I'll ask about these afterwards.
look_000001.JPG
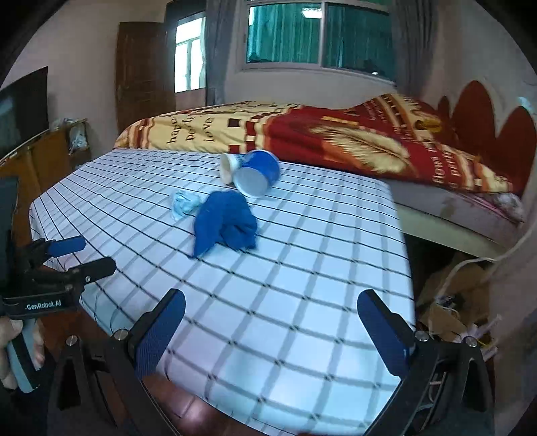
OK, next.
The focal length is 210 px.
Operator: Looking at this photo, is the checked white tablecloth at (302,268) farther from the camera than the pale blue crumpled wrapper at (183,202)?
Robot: no
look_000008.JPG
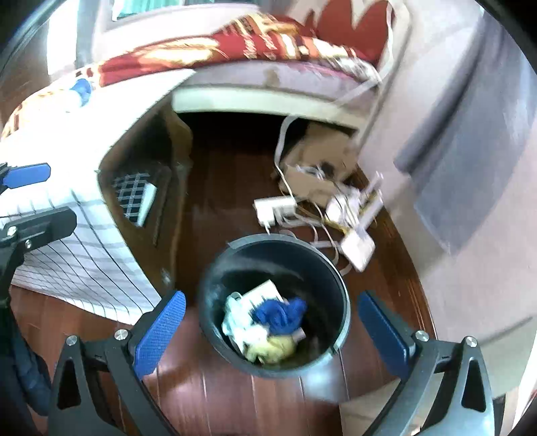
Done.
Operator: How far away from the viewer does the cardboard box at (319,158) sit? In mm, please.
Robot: 885 millimeters
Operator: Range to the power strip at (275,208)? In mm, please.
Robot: 668 millimeters
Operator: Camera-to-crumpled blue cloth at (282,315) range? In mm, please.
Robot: 378 millimeters
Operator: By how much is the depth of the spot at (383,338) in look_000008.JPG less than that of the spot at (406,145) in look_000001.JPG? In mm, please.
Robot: 411 millimeters
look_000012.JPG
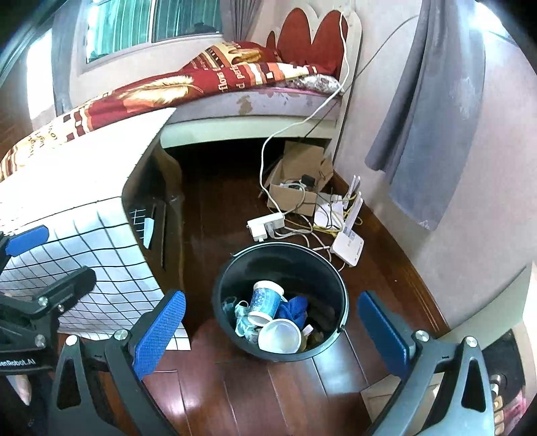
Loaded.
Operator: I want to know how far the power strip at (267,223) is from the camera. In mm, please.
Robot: 733 millimeters
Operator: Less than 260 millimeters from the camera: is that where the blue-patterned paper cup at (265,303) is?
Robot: no
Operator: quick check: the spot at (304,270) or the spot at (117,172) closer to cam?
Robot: the spot at (117,172)
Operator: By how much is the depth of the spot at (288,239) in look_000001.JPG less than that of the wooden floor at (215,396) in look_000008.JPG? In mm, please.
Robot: 78 millimeters
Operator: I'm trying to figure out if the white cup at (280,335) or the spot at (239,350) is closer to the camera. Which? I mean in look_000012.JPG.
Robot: the white cup at (280,335)
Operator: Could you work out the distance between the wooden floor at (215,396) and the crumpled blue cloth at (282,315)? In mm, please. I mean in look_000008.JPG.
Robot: 280 millimeters
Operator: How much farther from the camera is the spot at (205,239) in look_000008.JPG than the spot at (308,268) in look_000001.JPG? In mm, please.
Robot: 376 millimeters
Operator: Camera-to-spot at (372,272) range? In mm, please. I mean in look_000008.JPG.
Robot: 634 millimeters
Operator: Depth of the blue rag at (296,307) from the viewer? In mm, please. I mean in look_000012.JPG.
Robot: 421 millimeters
